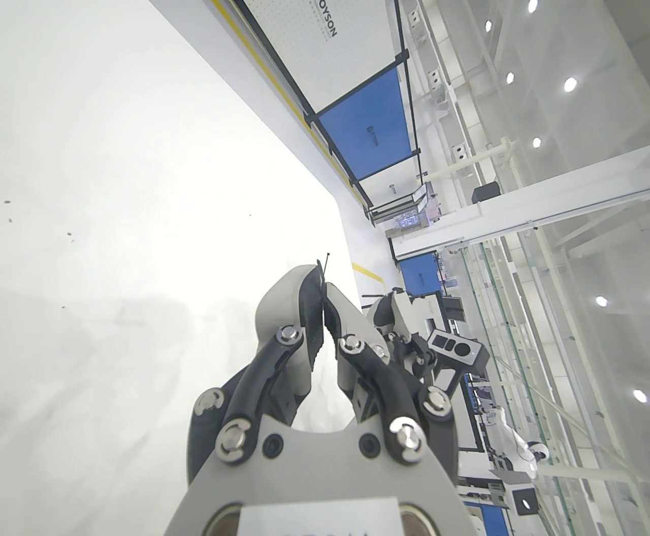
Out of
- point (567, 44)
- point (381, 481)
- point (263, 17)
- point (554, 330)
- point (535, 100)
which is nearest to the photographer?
point (381, 481)

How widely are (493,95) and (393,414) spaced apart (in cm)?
553.7

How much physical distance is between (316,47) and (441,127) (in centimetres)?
302.8

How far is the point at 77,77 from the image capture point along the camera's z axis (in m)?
0.176

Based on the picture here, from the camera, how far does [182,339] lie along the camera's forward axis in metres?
0.206

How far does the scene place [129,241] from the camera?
0.187 meters

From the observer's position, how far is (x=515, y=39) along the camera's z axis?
2.978 meters

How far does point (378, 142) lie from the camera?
256.0cm

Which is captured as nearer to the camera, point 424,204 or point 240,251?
point 240,251

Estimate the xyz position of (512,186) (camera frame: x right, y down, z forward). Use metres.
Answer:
(2.970, -1.521, 3.529)

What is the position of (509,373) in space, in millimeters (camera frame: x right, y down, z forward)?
(3381, 1627, 4095)

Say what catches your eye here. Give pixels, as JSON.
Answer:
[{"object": "thin black strip", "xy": [325, 263]}]

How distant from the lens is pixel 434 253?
12.711ft

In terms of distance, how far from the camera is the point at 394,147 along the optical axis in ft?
8.638

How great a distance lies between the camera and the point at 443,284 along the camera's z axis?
4.040 m

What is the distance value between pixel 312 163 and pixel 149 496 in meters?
2.436

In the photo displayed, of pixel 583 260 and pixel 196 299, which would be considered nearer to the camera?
pixel 196 299

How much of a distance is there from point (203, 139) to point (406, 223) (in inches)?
158.91
